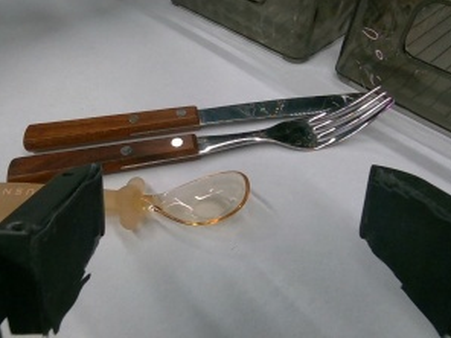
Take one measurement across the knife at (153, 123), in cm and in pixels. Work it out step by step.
True size ≈ 18.7 cm
Edge pixels: (23, 139), (351, 101)
Size in the image = √((351 − 23)² + (139 − 101)²) = 330 px
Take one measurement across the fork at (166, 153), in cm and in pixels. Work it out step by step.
True size ≈ 18.1 cm
Edge pixels: (25, 181), (380, 113)
Size in the image = √((380 − 25)² + (181 − 113)²) = 361 px
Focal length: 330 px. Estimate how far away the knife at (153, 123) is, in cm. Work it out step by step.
Distance from the camera = focal length × true size / size in the image = 330 × 18.7 / 330 = 18.7 cm
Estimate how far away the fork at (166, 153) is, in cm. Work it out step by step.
Distance from the camera = focal length × true size / size in the image = 330 × 18.1 / 361 = 16.5 cm
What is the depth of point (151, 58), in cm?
24.3
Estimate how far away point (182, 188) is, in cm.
16.1
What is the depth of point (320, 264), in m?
0.135
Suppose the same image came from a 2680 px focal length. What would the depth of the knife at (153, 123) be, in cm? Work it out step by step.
Distance from the camera = focal length × true size / size in the image = 2680 × 18.7 / 330 = 151.9 cm
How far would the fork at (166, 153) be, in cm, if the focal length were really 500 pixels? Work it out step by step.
Distance from the camera = focal length × true size / size in the image = 500 × 18.1 / 361 = 25.1 cm
